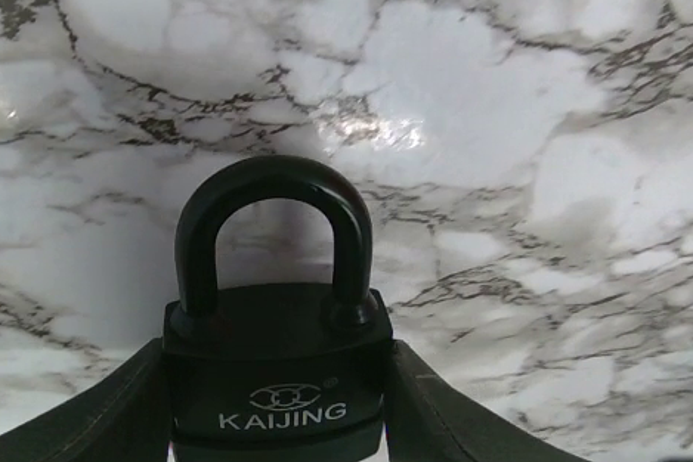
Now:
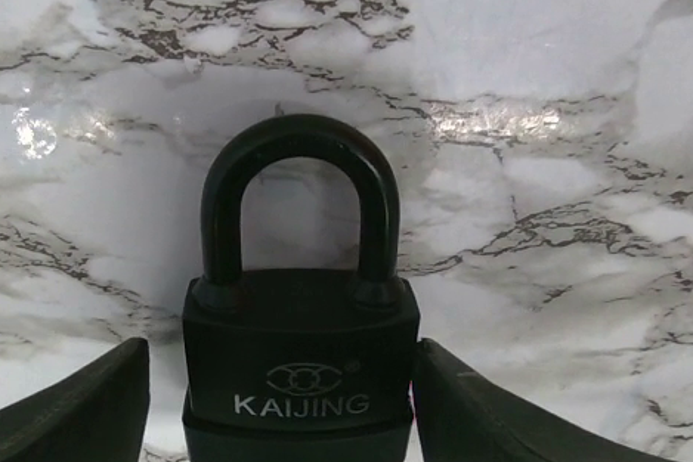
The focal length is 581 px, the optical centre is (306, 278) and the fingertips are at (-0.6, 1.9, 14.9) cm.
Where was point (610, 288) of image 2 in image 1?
[501, 329]
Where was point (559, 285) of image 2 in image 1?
[464, 328]
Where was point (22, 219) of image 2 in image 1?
out of view
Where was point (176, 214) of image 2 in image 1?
[149, 277]
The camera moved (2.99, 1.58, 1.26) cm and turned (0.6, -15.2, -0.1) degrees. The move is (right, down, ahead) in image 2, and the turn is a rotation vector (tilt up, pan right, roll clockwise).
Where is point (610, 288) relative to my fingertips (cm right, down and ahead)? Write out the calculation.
In image 1: (501, 329)
Lens distortion: small
Without the rotation = (501, 329) rotated by (-0.6, 15.2, 0.1) degrees = (694, 343)
Disparity in x = 694 - 610 = 84 px
Pixels from centre = 694 - 306 = 388 px
Depth = (focal length * move right - pixels from centre * move ahead) / disparity = (581 * 2.99 - 388 * 1.26) / 84 = (1737.19 - 488.88) / 84 = 1248.31 / 84 = 14.9 cm
Right of the camera = (x - centre x) * depth / focal length = (610 - 306) * 14.9 / 581 = 7.8 cm
Down from the camera = (y - centre y) * depth / focal length = (288 - 278) * 14.9 / 581 = 0.3 cm
From the fingertips = (right, down, depth) - fingertips = (7.8, 0.3, 14.9) - (-0.6, 1.9, 14.9) = (8.4, -1.6, 0.0) cm
Would the fingertips close on that exact spot? no
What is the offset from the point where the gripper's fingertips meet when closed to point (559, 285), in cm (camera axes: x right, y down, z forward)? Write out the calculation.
In image 1: (464, 328)
Lens distortion: small
Without the rotation = (464, 328) rotated by (-0.6, 15.2, 0.1) degrees = (647, 341)
Disparity in x = 647 - 559 = 88 px
Pixels from centre = 647 - 306 = 341 px
Depth = (focal length * move right - pixels from centre * move ahead) / disparity = (581 * 2.99 - 341 * 1.26) / 88 = (1737.19 - 429.66) / 88 = 1307.53 / 88 = 14.9 cm
Right of the camera = (x - centre x) * depth / focal length = (559 - 306) * 14.9 / 581 = 6.5 cm
Down from the camera = (y - centre y) * depth / focal length = (285 - 278) * 14.9 / 581 = 0.2 cm
From the fingertips = (right, down, depth) - fingertips = (6.5, 0.2, 14.9) - (-0.6, 1.9, 14.9) = (7.1, -1.7, 0.0) cm
Would the fingertips close on that exact spot? no
